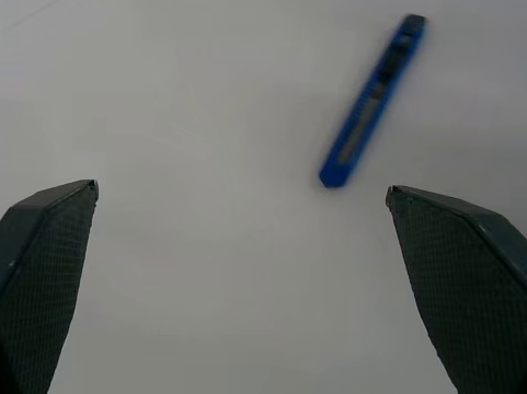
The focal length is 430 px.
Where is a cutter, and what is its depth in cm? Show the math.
Location: (371, 102)
Edges: (360, 94), (385, 107)
Size in the image = √((385 − 360)² + (107 − 94)²) = 28 px
Physical size ≈ 1.5 cm
Distance from the camera = focal length × physical size ÷ size in the image = 430 × 1.5 ÷ 28 = 23.0 cm
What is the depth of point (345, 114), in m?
0.24
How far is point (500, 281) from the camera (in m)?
0.06
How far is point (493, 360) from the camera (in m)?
0.07
